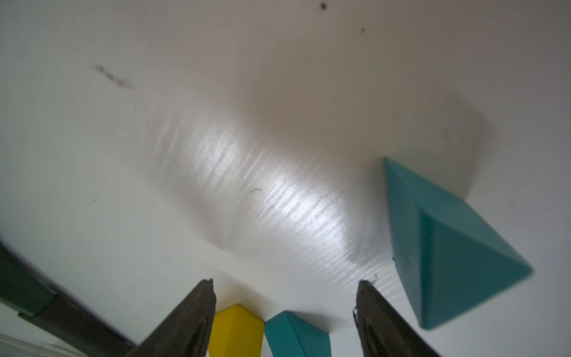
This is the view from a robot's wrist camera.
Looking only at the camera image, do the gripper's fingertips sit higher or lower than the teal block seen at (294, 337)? Higher
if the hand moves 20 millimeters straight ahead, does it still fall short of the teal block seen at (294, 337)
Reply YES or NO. NO
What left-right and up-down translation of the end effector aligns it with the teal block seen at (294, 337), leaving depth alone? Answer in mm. Right: 6 millimeters; down: 55 millimeters
